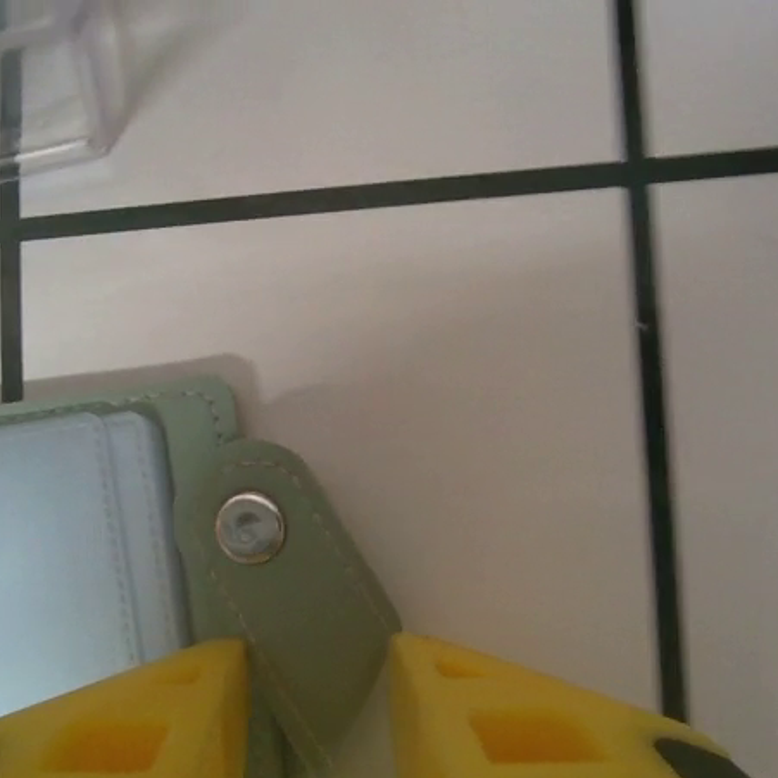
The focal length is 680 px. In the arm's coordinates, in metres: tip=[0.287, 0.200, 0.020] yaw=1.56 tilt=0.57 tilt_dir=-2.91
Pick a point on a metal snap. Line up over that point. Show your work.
Metal snap: at (247, 521)
Going straight down, the gripper lands at: (323, 663)
Error right in the image ~ -0.010 m
Error up in the image ~ 0.020 m
Image right, in the arm's axes = (cos(yaw), sin(yaw)) = (cos(1.56), sin(1.56)) = (0.011, 1.000)
Image up, in the arm's axes = (-sin(yaw), cos(yaw)) = (-1.000, 0.011)
Move = error right * image right + error up * image up = -0.010 * (0.011, 1.000) + 0.020 * (-1.000, 0.011) = (-0.020, -0.010) m
Goal = tip + move = (0.287, 0.200) + (-0.020, -0.010) = (0.267, 0.190) m
Distance to move = sqrt((-0.020)**2 + (-0.010)**2) = 0.022 m
Lined up before the move (within 0.02 m)? 0.022 >= 0.02, so no
